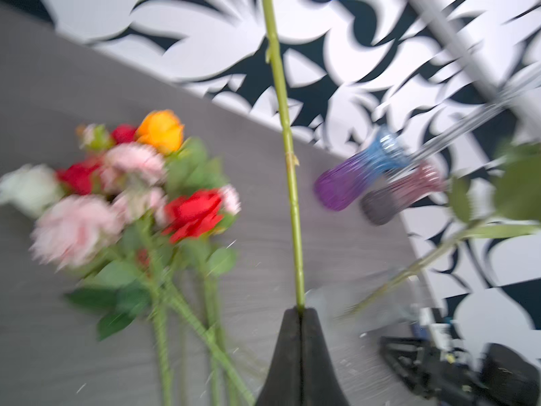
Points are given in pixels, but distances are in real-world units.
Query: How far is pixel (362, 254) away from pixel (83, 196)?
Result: 23in
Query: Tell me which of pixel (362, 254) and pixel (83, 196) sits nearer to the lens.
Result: pixel (83, 196)
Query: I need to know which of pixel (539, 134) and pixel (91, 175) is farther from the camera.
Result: pixel (539, 134)
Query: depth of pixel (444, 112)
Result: 27in
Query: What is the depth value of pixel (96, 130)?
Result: 12in
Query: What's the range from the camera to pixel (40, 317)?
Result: 11in
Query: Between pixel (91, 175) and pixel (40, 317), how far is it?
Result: 6in
